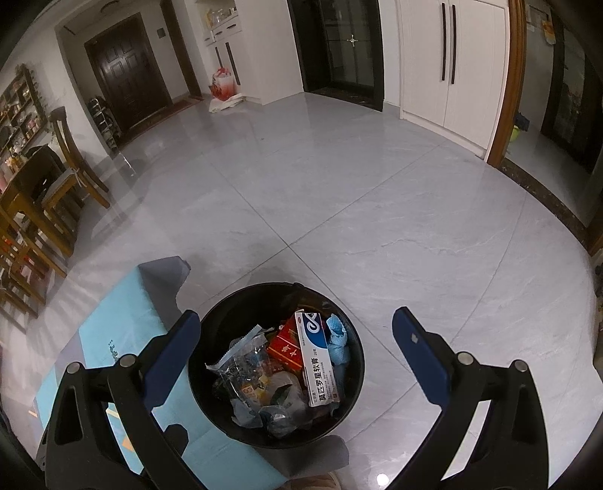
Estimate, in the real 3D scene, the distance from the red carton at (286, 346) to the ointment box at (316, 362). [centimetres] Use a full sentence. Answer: In the real scene, the red carton at (286, 346) and the ointment box at (316, 362) are separated by 5.4 centimetres, point to point.
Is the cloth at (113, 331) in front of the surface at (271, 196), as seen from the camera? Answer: yep
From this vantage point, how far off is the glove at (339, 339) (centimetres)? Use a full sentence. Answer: The glove at (339, 339) has a depth from the camera of 30.2 centimetres.
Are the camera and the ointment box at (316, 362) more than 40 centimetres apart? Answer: nope
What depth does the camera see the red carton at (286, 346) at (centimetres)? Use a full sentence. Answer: From the lens, the red carton at (286, 346) is about 32.0 centimetres away.
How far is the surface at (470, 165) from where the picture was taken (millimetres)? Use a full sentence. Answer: Relative to the camera, the surface at (470, 165) sits at a depth of 965 millimetres.
